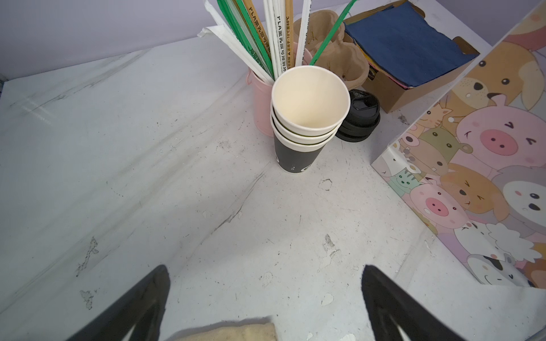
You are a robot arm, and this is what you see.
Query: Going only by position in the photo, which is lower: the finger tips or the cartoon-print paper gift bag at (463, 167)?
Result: the finger tips
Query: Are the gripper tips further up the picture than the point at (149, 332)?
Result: yes
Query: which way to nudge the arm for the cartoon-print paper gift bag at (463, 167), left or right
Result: right
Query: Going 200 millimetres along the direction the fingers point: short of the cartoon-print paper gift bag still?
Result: no
